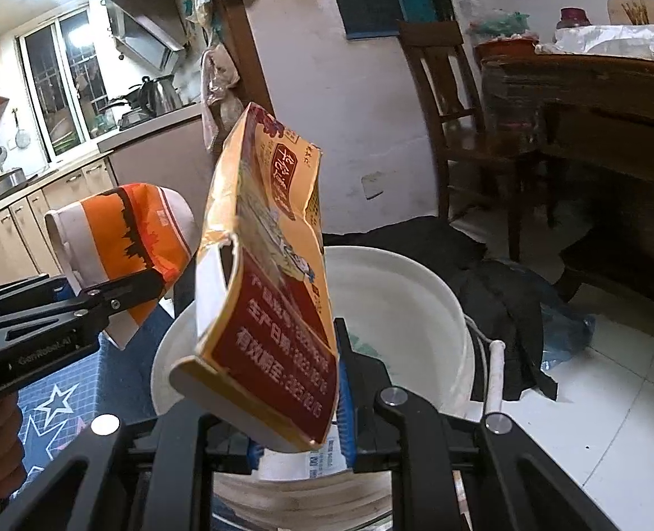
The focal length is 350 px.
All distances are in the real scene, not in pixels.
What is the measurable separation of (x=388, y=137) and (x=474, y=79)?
0.563 m

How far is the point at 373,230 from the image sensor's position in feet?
4.102

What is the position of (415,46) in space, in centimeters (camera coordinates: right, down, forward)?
(37.1, -86.3, 114.0)

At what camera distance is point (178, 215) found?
0.199m

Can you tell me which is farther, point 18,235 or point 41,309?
point 18,235

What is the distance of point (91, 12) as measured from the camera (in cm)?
188.6

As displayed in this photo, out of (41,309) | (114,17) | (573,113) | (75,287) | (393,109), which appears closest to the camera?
(41,309)

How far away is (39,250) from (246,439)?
95.89 inches

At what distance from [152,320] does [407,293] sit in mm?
587

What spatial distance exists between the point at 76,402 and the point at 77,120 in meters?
3.147

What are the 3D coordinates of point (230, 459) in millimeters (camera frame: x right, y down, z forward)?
(-21, 44, 66)

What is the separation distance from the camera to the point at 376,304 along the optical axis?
343 millimetres

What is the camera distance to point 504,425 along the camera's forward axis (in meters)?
0.068

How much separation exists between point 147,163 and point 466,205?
1414 mm

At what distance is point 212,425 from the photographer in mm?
72

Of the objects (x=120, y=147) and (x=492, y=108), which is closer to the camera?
(x=120, y=147)

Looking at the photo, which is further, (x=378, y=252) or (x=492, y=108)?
(x=492, y=108)

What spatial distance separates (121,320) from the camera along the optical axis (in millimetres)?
167

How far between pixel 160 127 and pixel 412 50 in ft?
3.338

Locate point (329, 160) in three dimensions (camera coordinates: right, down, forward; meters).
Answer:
(0.010, -0.367, 1.164)

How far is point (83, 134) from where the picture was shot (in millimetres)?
2364

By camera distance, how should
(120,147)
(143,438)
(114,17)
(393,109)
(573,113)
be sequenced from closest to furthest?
(143,438), (573,113), (120,147), (393,109), (114,17)

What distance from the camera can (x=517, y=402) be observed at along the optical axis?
2.215ft
